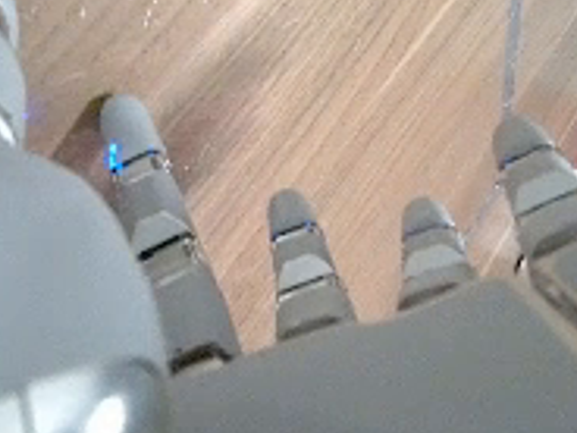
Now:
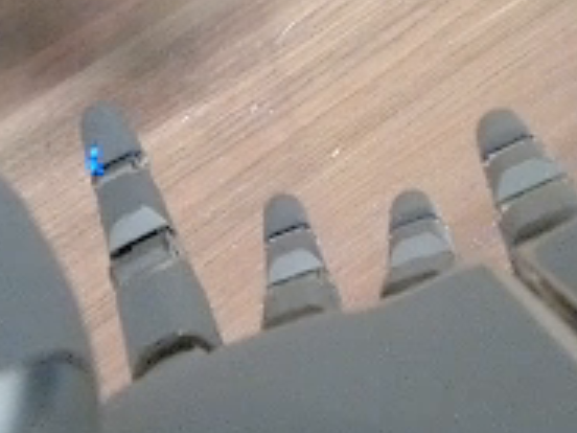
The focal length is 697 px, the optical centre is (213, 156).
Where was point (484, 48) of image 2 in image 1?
[381, 122]
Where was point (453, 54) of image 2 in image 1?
[356, 136]
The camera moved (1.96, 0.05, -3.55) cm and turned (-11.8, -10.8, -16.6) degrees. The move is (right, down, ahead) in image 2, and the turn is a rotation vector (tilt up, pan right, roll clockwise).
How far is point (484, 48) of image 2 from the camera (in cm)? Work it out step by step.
Same point in image 1: (381, 122)
Lens distortion: small, but non-square pixels can throw off triangulation
Depth by eye ≈ 35.6 cm
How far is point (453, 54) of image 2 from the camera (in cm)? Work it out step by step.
Same point in image 1: (356, 136)
Lens distortion: small, but non-square pixels can throw off triangulation
Depth by eye ≈ 34.4 cm
